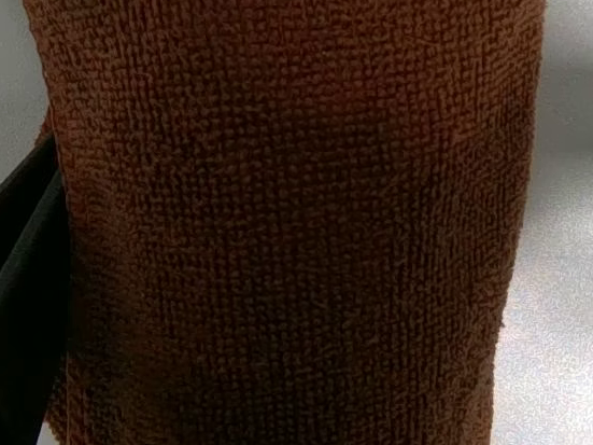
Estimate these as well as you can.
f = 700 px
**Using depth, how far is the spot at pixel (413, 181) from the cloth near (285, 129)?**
0.019 m.

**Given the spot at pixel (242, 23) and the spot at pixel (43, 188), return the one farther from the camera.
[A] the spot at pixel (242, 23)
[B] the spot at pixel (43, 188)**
[B]

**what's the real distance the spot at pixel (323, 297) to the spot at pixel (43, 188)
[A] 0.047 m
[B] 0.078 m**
[A]

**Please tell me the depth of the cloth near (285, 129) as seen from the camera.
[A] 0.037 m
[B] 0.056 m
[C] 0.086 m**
[C]

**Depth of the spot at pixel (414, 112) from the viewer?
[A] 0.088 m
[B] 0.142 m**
[A]

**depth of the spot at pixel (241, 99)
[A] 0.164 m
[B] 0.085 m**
[B]

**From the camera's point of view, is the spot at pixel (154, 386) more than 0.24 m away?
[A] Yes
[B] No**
[B]

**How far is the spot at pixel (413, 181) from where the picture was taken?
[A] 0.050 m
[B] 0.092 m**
[B]

